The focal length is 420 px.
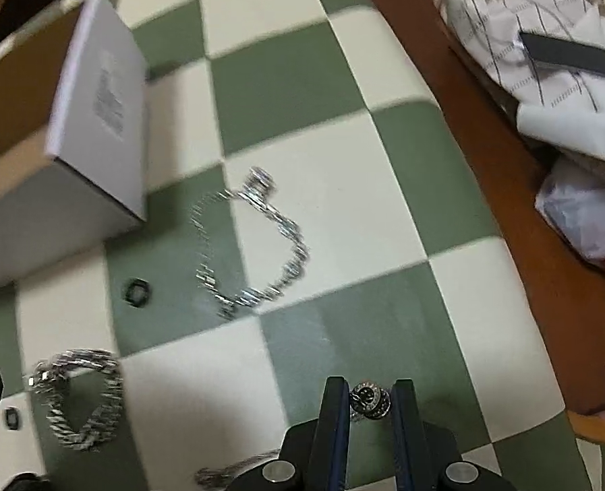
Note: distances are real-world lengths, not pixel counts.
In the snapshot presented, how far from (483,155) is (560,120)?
23.1 cm

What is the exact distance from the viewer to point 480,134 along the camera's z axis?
66.5 cm

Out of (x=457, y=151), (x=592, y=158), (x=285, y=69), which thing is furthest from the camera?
(x=592, y=158)

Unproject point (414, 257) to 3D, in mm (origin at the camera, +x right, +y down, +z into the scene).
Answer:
(46, 5, 169)

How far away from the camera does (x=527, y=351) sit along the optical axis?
146mm

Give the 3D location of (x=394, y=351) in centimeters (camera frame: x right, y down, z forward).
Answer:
(3.6, 4.2, 15.8)

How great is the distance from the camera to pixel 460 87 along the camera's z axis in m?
0.71

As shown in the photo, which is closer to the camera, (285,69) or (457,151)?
(457,151)

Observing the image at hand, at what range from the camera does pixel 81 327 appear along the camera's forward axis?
19.4 centimetres

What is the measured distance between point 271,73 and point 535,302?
1.733 feet

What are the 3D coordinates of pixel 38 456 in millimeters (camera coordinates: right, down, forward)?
(-156, 111, 178)

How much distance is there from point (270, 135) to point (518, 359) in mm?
155

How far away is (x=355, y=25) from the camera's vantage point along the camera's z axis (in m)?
0.22

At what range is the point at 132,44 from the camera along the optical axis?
0.22m

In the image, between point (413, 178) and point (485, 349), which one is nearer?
point (485, 349)

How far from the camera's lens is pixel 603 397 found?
477mm

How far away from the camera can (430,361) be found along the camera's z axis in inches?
6.06

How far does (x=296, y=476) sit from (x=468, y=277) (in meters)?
0.12

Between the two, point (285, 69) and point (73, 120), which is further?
point (285, 69)

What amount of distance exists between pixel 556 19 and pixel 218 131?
593 millimetres

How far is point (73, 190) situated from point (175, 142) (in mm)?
70

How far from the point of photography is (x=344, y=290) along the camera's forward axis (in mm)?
171

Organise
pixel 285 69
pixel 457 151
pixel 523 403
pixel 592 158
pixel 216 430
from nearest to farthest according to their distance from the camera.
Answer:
pixel 523 403 → pixel 216 430 → pixel 457 151 → pixel 285 69 → pixel 592 158
